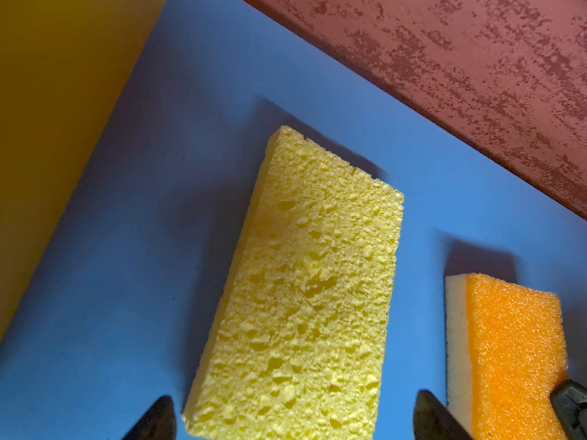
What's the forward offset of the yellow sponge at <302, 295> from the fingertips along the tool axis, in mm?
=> 51 mm
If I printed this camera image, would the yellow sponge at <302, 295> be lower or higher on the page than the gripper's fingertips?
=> higher
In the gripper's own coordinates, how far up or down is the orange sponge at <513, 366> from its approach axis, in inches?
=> down by 2.4 in
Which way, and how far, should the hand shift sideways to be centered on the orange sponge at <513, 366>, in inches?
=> right by 4.5 in
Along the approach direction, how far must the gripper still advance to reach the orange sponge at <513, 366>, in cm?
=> 6.5 cm
